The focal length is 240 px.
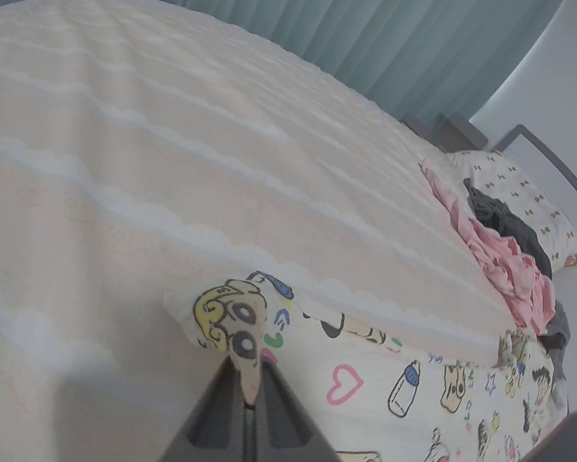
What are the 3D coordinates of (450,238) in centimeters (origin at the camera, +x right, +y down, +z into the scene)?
(27.2, 1.2, 36.3)

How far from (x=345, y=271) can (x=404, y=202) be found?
0.703 ft

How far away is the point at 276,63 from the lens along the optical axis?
489 mm

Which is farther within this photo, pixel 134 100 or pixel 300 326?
pixel 134 100

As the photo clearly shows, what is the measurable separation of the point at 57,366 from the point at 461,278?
0.404 m

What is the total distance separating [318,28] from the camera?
34.62 inches

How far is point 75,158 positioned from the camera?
99 millimetres

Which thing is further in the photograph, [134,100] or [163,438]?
[134,100]

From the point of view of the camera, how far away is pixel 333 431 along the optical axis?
8.9 centimetres

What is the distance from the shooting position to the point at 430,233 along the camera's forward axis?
0.314m

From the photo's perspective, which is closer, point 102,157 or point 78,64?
point 102,157

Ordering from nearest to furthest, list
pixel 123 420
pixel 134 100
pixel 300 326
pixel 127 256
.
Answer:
pixel 123 420 < pixel 127 256 < pixel 300 326 < pixel 134 100

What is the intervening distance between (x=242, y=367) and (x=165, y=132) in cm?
16.2

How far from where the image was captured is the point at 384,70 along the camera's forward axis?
1.046 meters

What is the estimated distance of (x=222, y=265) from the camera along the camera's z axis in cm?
11.5

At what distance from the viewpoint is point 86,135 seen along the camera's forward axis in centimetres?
11.1

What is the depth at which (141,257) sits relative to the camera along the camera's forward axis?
0.094 meters

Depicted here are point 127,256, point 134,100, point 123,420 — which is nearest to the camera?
point 123,420

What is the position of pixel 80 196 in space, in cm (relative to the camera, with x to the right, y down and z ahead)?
(-10.3, -1.8, 9.0)

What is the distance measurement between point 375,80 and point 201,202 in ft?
4.337

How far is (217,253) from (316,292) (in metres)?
0.062

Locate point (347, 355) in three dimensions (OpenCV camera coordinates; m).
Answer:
(0.033, 0.066, 0.118)

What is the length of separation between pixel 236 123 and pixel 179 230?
0.469ft
